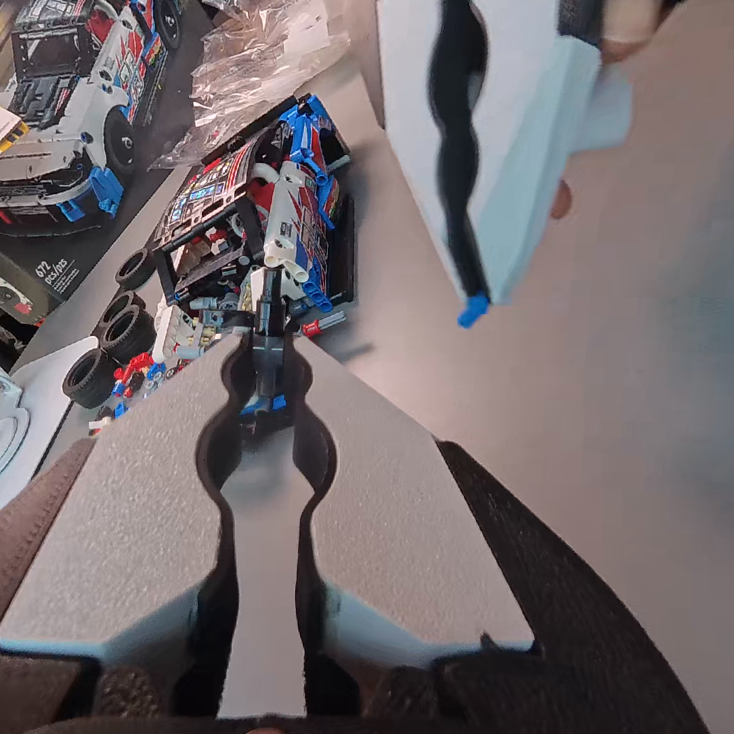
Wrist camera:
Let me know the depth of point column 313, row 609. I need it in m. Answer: 0.075 meters.
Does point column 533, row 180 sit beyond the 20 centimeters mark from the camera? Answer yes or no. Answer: No.
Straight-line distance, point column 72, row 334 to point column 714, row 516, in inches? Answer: 20.5 inches.
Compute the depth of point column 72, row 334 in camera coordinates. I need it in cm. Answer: 50.3 centimeters.
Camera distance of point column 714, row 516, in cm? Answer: 16.1 centimeters.
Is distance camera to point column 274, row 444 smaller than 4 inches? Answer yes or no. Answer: No.
